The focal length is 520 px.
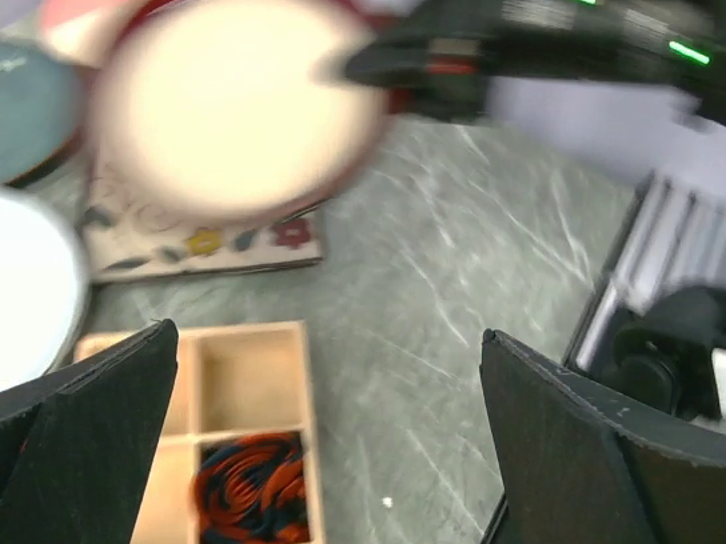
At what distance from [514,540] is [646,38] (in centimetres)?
33.6

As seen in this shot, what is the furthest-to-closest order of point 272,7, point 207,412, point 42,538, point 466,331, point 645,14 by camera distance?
point 466,331 > point 207,412 > point 272,7 > point 645,14 > point 42,538

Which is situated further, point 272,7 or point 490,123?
point 490,123

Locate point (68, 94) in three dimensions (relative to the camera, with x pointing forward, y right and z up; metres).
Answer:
(0.519, -0.299, 0.181)

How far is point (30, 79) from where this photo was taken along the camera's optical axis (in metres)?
0.531

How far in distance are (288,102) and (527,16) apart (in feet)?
0.481

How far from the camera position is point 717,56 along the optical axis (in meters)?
0.229

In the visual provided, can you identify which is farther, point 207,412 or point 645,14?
point 207,412

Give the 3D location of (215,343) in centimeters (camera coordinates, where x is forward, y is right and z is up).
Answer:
(39.2, -11.2, -5.4)

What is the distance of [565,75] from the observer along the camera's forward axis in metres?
0.285

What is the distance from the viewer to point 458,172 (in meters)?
0.562

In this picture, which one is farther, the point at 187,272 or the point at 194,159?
the point at 187,272

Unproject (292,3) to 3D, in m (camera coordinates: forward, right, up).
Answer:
(0.351, -0.047, 0.181)

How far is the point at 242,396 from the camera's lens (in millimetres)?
409

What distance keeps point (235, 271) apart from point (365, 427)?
0.174 metres

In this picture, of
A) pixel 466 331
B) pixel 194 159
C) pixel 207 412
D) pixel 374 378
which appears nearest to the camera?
pixel 194 159

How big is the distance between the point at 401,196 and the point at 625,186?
28.7 cm

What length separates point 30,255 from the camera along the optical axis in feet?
1.323

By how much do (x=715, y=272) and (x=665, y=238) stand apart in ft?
0.193

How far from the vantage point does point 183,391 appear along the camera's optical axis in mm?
404

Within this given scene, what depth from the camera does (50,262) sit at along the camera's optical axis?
0.398 m

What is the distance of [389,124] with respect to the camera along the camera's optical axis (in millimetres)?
322

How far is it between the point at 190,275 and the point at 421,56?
0.270 metres
